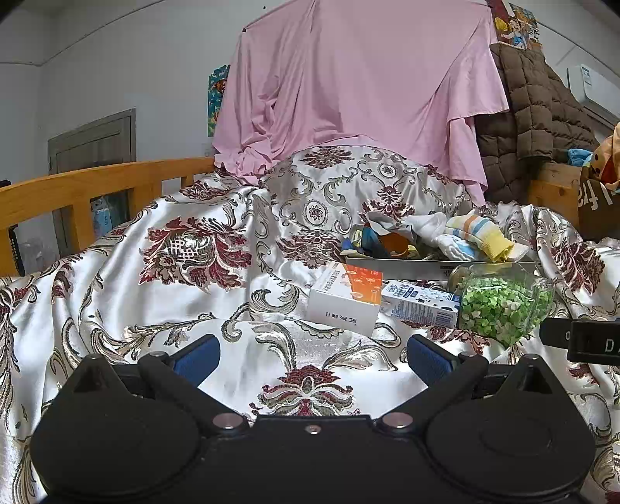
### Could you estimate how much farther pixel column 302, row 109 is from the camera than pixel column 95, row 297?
about 93.2 centimeters

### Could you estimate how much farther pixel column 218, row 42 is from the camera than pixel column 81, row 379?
about 101.5 centimeters

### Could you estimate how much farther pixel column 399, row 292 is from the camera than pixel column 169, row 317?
about 14.4 centimeters

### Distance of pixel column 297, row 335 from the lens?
about 25.9 centimeters

